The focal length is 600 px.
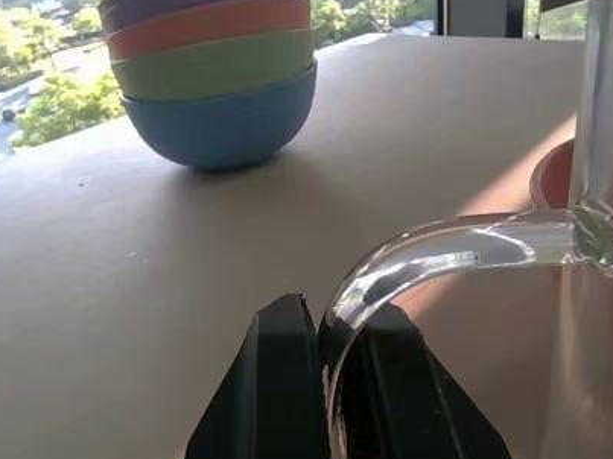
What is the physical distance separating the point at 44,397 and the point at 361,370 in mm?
171

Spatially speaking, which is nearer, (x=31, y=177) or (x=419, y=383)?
(x=419, y=383)

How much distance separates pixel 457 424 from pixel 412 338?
1.4 cm

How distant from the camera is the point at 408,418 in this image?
0.220 feet

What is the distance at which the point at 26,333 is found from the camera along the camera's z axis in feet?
0.809

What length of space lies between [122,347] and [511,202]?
19.5 cm

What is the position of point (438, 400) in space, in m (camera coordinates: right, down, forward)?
(0.015, 0.020, 0.070)

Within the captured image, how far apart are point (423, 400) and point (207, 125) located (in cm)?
30.9

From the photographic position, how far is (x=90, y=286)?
27.8 centimetres

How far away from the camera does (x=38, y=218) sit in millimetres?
363

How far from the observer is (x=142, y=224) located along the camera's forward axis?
336mm

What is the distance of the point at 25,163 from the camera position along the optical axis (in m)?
0.468

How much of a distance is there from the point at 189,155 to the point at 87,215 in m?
0.072

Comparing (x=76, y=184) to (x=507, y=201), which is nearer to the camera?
(x=507, y=201)

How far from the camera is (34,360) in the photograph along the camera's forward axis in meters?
0.228

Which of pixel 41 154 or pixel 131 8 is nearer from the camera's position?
pixel 131 8

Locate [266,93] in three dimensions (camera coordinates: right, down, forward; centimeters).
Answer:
(-2.3, -7.7, 35.4)

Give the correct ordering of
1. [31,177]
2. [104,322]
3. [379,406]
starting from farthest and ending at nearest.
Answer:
[31,177] → [104,322] → [379,406]

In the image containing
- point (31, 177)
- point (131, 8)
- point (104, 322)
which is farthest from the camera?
point (31, 177)

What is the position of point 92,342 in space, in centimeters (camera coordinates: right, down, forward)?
(-8.6, 4.6, 23.5)

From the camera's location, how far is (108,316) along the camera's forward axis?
0.827 ft

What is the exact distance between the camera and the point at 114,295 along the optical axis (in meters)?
0.268

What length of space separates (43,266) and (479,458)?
0.930 ft
